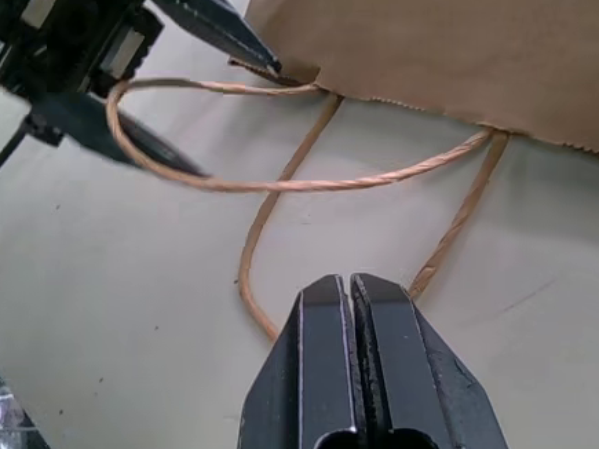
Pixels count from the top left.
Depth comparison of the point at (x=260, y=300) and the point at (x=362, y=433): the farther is the point at (x=260, y=300).
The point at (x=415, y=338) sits seven centimetres from the camera.
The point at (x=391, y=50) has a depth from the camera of twenty centimetres.
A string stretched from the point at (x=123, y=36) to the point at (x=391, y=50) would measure nine centimetres.
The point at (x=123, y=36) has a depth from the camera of nineteen centimetres.
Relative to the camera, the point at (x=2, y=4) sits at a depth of seventeen centimetres.
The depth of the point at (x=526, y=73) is sixteen centimetres.
